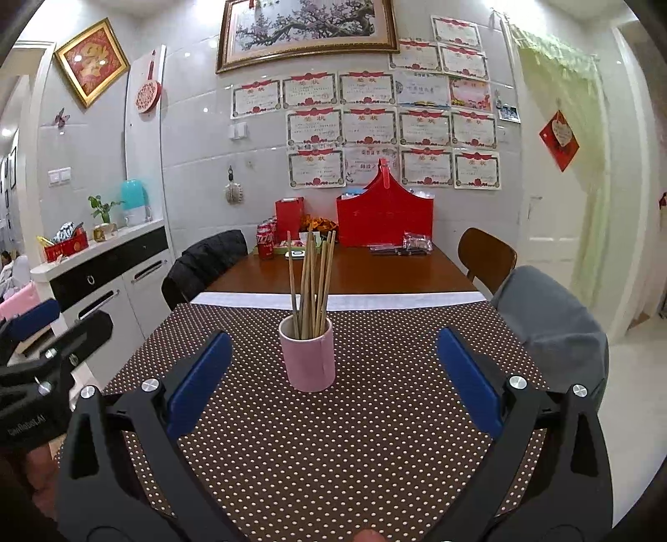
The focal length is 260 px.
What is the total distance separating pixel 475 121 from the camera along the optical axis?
1.03 m

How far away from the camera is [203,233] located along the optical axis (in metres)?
1.35

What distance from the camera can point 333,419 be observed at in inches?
12.65

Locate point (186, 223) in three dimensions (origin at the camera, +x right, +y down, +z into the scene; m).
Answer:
(-0.879, -0.209, 1.341)

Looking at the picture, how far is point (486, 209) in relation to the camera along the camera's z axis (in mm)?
1181

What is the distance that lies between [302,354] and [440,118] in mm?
1224

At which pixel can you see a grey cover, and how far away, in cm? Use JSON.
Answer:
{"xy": [550, 329], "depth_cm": 41.4}

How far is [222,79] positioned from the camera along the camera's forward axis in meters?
1.05

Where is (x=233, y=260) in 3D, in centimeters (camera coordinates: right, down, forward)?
(-42.1, 0.6, 101.1)

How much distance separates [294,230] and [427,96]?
926 millimetres

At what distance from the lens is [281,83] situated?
1058 mm

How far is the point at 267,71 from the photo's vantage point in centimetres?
103.5

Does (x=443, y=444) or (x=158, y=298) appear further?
(x=158, y=298)

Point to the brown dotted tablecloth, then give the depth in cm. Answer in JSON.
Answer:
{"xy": [354, 438], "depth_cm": 28.6}

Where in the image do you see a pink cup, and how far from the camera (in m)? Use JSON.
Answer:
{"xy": [307, 359], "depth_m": 0.353}

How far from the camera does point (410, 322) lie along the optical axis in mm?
548

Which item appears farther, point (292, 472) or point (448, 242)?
point (448, 242)

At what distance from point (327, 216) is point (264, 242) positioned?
1.304 ft

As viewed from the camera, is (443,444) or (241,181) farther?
(241,181)

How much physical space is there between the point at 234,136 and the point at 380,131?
2.431 feet
